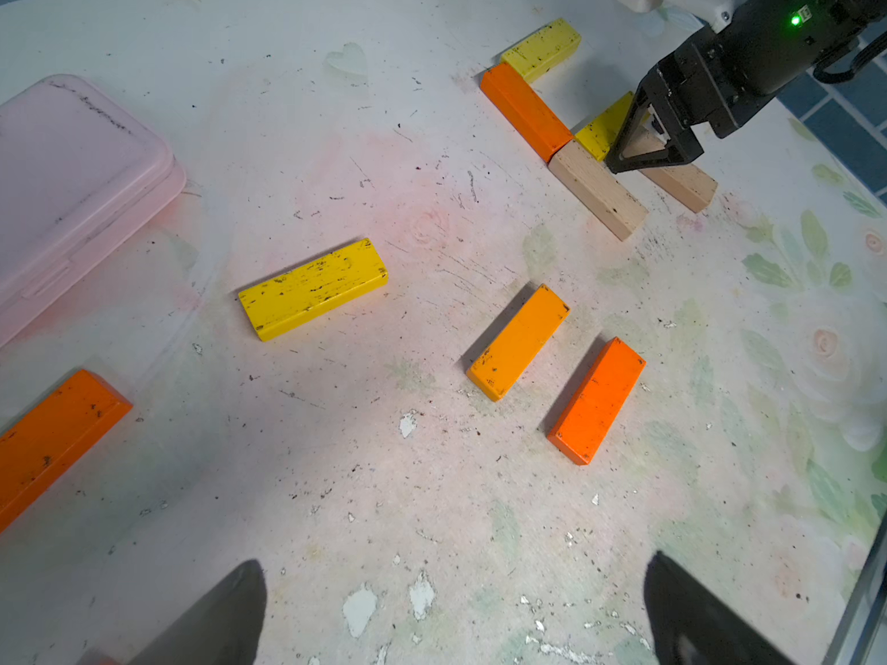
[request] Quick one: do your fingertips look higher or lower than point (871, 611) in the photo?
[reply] Higher.
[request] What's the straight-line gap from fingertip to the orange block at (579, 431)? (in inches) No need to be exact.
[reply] ~7 in.
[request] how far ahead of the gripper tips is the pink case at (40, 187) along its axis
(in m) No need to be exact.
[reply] ~0.16 m.
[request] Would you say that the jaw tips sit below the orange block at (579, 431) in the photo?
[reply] Yes.
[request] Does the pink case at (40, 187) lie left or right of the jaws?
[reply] Left.
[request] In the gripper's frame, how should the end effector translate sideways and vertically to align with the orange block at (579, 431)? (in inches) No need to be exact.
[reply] 3 in right, 3 in down.
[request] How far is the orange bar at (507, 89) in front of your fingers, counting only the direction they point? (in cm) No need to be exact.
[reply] ~31 cm.
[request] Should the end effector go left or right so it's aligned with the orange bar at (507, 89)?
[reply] Right.
